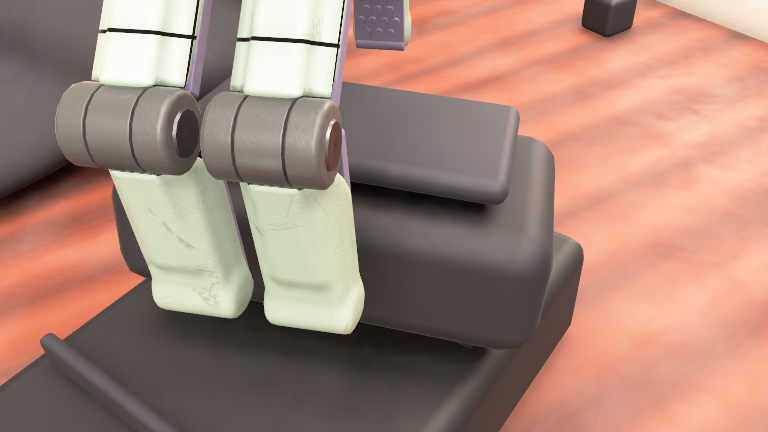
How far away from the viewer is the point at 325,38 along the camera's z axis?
11.1cm

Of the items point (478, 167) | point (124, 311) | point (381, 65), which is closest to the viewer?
point (478, 167)

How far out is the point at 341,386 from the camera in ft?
0.677

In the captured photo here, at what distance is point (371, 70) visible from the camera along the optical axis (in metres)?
0.466

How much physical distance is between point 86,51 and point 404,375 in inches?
9.86

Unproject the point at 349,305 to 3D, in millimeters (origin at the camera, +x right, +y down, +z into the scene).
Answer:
(-7, 18, 139)

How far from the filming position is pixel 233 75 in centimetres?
11.4

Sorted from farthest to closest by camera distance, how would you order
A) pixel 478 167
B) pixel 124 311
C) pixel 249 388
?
pixel 124 311
pixel 249 388
pixel 478 167

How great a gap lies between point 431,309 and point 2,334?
0.211 meters

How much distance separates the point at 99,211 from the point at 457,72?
0.798ft

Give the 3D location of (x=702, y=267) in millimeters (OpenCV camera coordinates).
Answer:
(145, 23, 308)

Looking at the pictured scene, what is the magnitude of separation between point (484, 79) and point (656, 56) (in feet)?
0.400

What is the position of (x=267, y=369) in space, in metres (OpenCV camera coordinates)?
(-0.037, 0.048, 0.213)

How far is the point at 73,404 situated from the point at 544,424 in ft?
0.528

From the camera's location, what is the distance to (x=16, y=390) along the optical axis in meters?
0.211

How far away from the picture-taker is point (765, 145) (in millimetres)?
378

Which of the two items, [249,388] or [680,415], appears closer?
[249,388]

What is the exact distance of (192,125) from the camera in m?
0.117

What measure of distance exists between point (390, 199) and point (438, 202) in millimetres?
13

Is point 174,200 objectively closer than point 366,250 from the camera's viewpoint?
Yes

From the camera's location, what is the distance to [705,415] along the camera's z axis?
9.82 inches

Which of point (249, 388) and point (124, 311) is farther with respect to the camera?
point (124, 311)

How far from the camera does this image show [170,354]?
21.9cm
